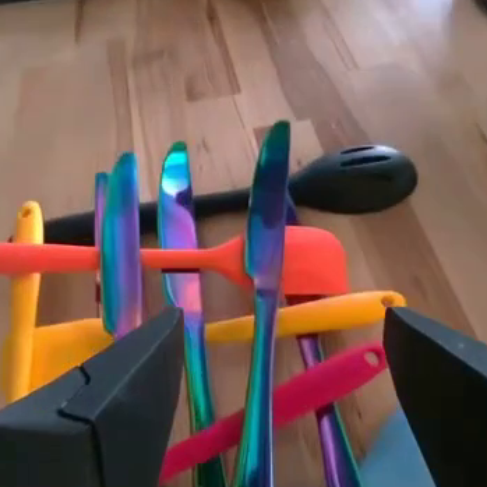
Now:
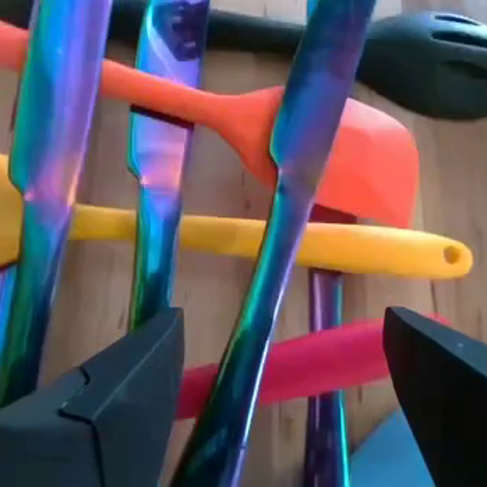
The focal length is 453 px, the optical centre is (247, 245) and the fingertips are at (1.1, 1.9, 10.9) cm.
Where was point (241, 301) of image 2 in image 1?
[250, 365]
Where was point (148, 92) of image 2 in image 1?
[169, 260]
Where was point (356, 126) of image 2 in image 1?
[295, 241]
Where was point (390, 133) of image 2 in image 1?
[320, 238]
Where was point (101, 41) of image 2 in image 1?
[137, 238]
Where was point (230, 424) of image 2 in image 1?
[259, 448]
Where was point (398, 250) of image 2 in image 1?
[348, 308]
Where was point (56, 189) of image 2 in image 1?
[128, 327]
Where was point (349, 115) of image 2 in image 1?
[289, 236]
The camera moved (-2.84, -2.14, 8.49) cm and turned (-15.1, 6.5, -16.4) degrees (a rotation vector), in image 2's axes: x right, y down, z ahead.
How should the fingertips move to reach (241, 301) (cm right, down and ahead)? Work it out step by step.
In image 1: (250, 365)
Lens distortion: small
Without the rotation = (250, 365) rotated by (15.1, -6.5, 16.4) degrees = (183, 234)
Parallax in y = 234 - 301 = -67 px
Pixels from centre = 234 - 245 = -11 px
Depth = (focal length * move down - pixels from centre * move ahead) / parallax = (453 * (-2.14) - (-11) * 8.49) / (-67) = (-969.42 - (-93.39)) / (-67) = -876.03 / (-67) = 13.1 cm
Right of the camera = (x - centre x) * depth / focal length = (241 - 247) * 13.1 / 453 = -0.2 cm
Down from the camera = (y - centre y) * depth / focal length = (301 - 245) * 13.1 / 453 = 1.6 cm
Offset = (right, down, depth) - fingertips = (-0.2, 1.6, 13.1) - (1.1, 1.9, 10.9) = (-1.3, -0.3, 2.2) cm
Would the fingertips close on that exact spot? no
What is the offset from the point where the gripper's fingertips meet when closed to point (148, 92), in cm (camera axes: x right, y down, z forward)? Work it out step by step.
In image 1: (169, 260)
Lens distortion: small
Without the rotation = (169, 260) rotated by (15.1, -6.5, 16.4) degrees = (128, 107)
Parallax in x = 128 - 148 = -20 px
Pixels from centre = 128 - 247 = -119 px
Depth = (focal length * move right - pixels from centre * move ahead) / parallax = (453 * (-2.84) - (-119) * 8.49) / (-20) = (-1286.52 - (-1010.31)) / (-20) = -276.21 / (-20) = 13.8 cm
Right of the camera = (x - centre x) * depth / focal length = (148 - 247) * 13.8 / 453 = -3.0 cm
Down from the camera = (y - centre y) * depth / focal length = (92 - 245) * 13.8 / 453 = -4.7 cm
Offset = (right, down, depth) - fingertips = (-3.0, -4.7, 13.8) - (1.1, 1.9, 10.9) = (-4.1, -6.6, 2.9) cm
Would the fingertips close on that exact spot? no
